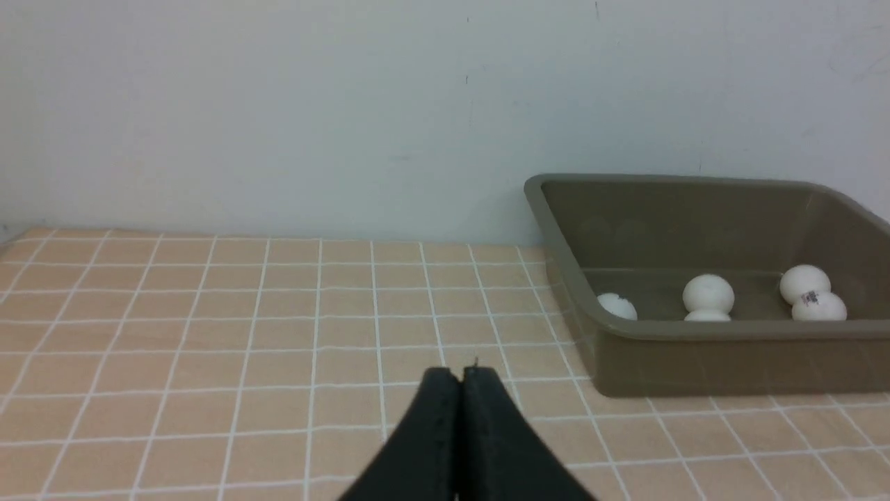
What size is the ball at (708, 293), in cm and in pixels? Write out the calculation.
Actual size ≈ 3.9 cm
Edges: (683, 292), (733, 294)
Size in the image = √((733 - 683)² + (294 - 292)²) = 50 px
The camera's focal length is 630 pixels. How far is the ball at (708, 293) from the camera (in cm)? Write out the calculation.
Depth = focal length · actual size / size in the image = 630 · 3.9 / 50 = 49.1 cm
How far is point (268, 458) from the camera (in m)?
0.376
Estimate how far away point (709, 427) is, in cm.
42.9
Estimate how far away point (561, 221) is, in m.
0.562
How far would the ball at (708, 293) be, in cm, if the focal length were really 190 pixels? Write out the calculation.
Depth = focal length · actual size / size in the image = 190 · 3.9 / 50 = 14.8 cm
